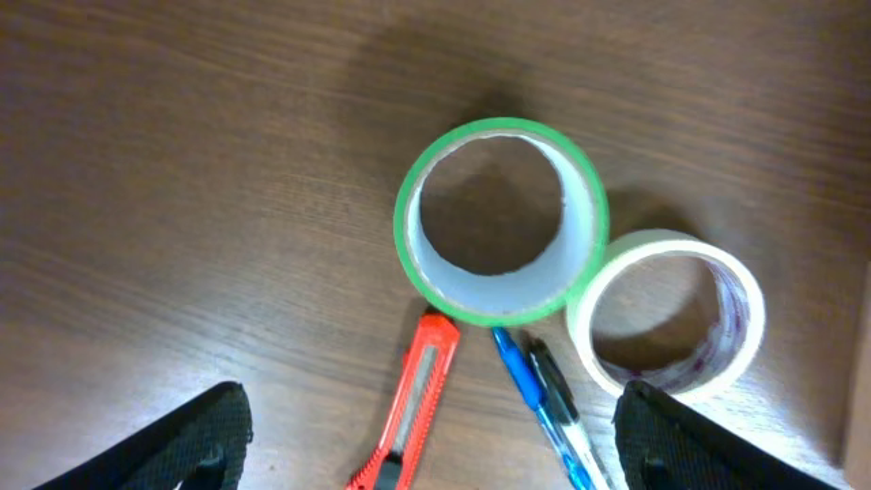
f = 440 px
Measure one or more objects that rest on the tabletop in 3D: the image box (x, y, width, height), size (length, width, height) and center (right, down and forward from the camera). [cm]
green tape roll: [393, 117, 215, 210]; [8.9, 8.7, 5.4]; [2.8, -1.2, 20.9] cm

